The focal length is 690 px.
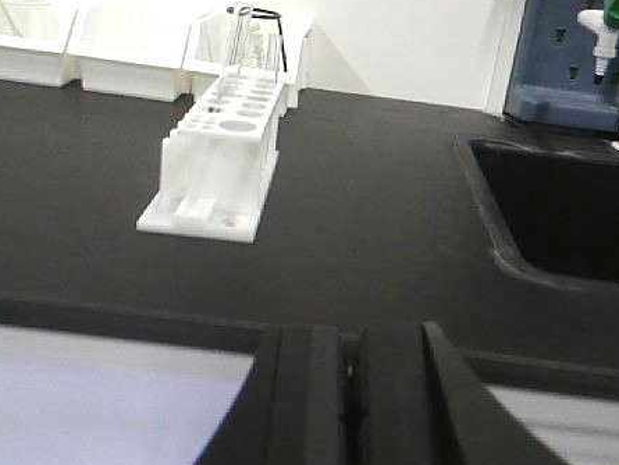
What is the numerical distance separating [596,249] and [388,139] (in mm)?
358

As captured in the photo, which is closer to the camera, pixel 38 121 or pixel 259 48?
pixel 38 121

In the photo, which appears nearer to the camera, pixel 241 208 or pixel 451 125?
pixel 241 208

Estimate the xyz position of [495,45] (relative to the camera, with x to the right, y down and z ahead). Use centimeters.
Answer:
(30.9, -31.1, 111.8)

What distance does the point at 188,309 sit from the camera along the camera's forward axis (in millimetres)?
495

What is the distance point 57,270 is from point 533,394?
356mm

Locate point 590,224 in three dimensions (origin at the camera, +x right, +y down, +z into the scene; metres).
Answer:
(0.410, -0.011, 0.991)

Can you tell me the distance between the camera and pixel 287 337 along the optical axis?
11.6cm

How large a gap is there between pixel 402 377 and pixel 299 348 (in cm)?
1.7

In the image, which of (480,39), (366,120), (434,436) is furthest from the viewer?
(480,39)

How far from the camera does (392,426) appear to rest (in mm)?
96

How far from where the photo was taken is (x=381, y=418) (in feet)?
0.321

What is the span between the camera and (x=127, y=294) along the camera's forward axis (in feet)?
1.658

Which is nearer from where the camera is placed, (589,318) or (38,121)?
(589,318)

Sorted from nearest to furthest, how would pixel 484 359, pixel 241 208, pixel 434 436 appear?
pixel 434 436, pixel 484 359, pixel 241 208

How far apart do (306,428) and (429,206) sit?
639 mm

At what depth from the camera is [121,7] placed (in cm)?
109.1

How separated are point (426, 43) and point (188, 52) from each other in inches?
16.04

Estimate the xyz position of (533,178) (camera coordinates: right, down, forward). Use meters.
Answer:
(0.321, -0.077, 0.973)

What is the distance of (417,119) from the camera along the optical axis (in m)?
1.052

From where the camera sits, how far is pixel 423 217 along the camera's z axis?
689mm

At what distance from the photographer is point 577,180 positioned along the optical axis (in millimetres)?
968

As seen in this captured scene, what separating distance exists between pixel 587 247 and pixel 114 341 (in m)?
0.747
